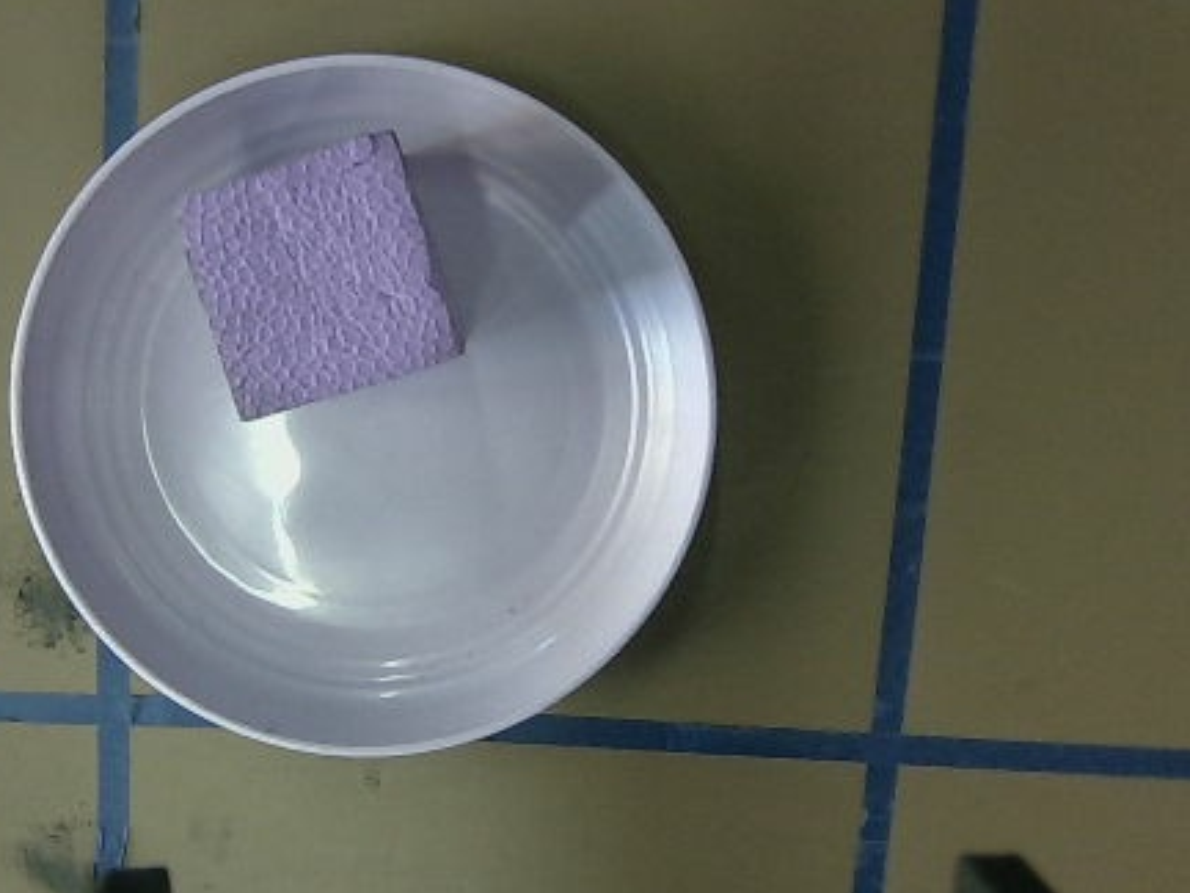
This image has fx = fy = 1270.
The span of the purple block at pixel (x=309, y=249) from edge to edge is 60 mm.
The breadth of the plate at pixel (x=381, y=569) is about 197 mm.
